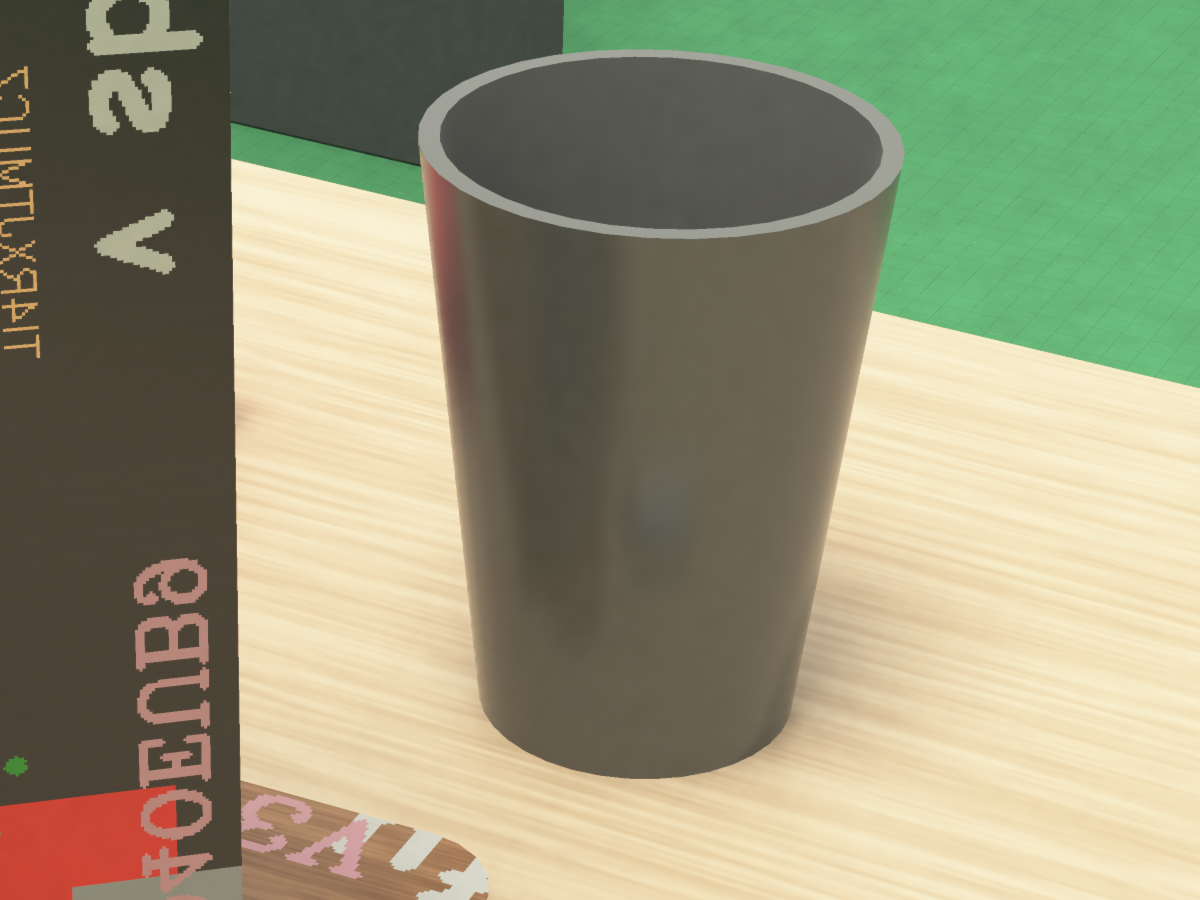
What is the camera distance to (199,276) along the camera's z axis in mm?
340

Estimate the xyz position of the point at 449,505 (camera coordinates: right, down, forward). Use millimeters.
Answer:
(-25, 9, 583)

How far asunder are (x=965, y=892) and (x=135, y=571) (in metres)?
0.17

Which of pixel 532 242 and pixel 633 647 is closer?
pixel 532 242

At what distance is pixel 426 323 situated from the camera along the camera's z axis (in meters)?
0.64

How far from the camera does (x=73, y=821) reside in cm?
36.5

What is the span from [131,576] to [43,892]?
0.04 metres

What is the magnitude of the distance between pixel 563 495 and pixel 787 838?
60mm

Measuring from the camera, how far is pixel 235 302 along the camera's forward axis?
64.9 cm

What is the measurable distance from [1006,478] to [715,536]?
12.1cm

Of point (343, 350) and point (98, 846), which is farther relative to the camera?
point (343, 350)

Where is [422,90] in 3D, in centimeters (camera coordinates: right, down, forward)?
(-13.6, -27.6, 270.7)

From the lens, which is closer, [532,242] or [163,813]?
[163,813]

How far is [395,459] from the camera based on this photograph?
596 millimetres

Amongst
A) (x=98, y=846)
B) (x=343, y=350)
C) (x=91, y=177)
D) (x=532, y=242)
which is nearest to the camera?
(x=91, y=177)

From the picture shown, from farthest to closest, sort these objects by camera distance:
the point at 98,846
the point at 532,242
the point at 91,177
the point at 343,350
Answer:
the point at 343,350 > the point at 532,242 > the point at 98,846 > the point at 91,177

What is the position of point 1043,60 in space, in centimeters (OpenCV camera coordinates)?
(37.7, -33.1, 299.1)

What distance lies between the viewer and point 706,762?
0.51 m

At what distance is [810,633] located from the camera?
0.55 metres

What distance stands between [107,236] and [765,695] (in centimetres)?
19.9

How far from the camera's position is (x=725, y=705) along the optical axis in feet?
1.67

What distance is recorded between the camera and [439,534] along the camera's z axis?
57.4 centimetres

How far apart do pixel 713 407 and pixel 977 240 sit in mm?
2201
